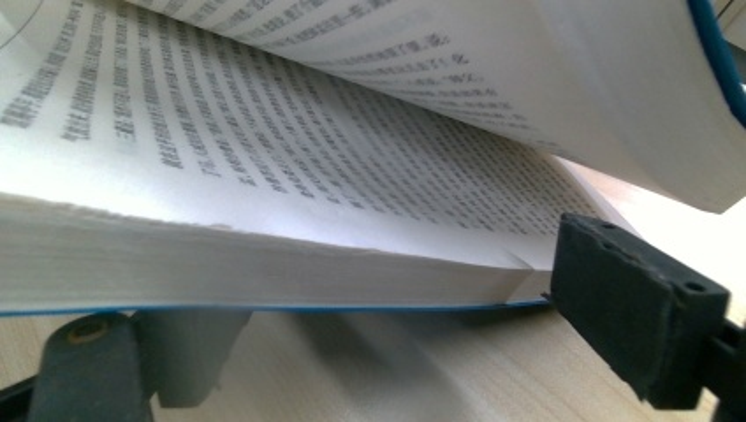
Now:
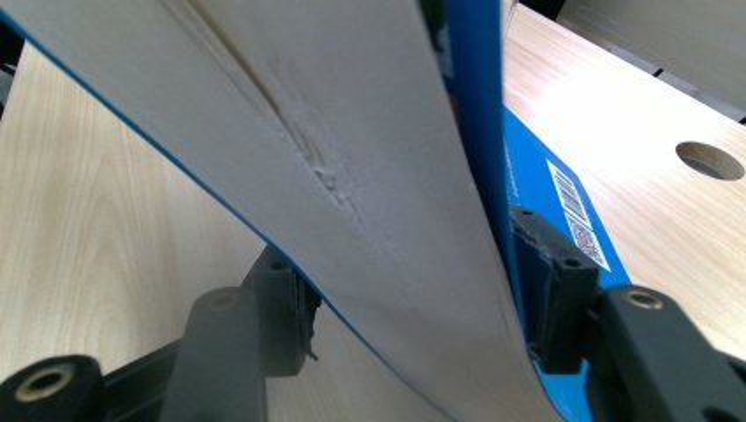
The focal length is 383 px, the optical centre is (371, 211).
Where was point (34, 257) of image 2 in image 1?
out of view
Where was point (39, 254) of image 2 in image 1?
out of view
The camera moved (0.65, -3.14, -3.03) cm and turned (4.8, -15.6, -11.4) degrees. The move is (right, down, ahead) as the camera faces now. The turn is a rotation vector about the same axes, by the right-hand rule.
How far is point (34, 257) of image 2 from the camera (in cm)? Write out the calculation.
In image 1: out of view, so can't triangulate
Estimated depth: about 21.4 cm
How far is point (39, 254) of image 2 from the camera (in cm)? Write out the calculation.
In image 1: out of view, so can't triangulate
Estimated depth: about 21.6 cm
